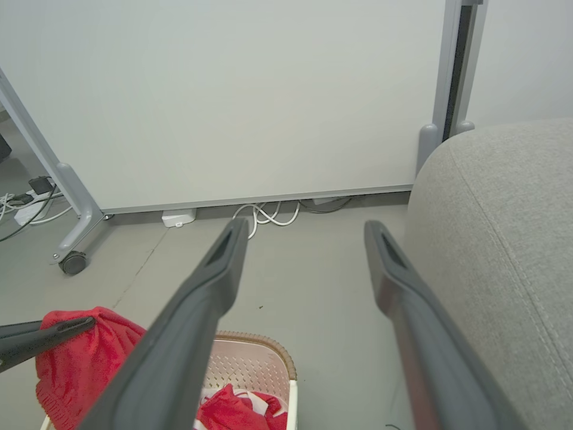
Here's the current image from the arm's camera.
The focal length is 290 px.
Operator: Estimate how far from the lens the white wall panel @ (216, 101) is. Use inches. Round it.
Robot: The depth is 26 in.
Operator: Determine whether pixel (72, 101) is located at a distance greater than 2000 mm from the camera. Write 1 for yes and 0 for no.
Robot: 0
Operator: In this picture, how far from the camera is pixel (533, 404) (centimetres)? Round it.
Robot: Maybe 16 cm.
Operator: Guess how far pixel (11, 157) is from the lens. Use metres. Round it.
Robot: About 1.75 m from the camera.
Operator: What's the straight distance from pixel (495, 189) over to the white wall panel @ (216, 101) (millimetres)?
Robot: The distance is about 588 mm.
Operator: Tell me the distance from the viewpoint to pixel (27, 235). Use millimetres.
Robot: Depth: 1030 mm.
